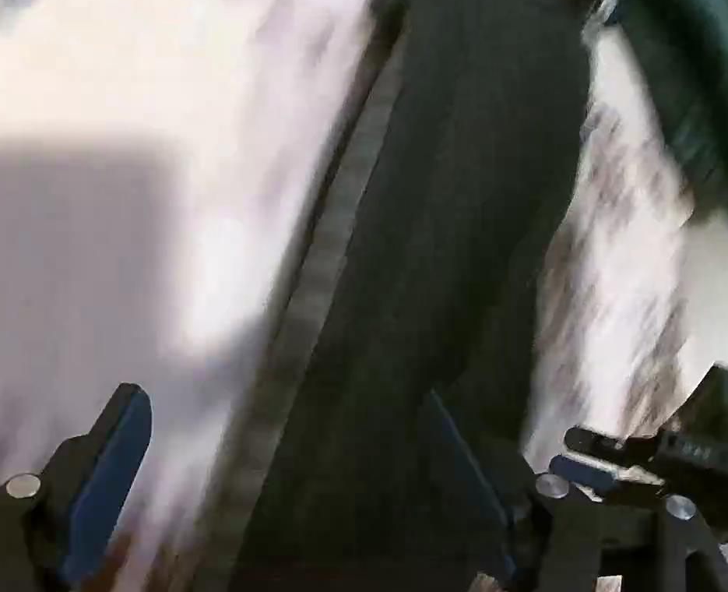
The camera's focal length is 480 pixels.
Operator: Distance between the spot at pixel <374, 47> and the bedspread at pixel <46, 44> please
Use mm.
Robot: 191 millimetres.
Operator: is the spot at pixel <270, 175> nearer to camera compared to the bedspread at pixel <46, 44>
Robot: No.
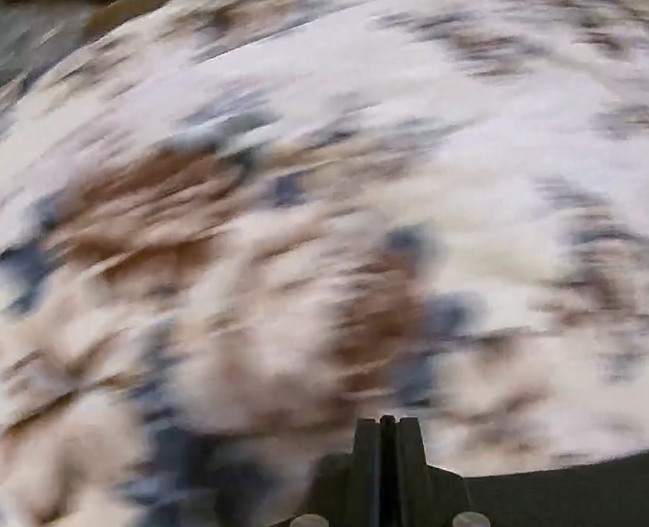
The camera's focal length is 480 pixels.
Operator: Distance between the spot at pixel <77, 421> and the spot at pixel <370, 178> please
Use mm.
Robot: 325 millimetres.
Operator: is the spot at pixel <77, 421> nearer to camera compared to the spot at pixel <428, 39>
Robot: Yes.
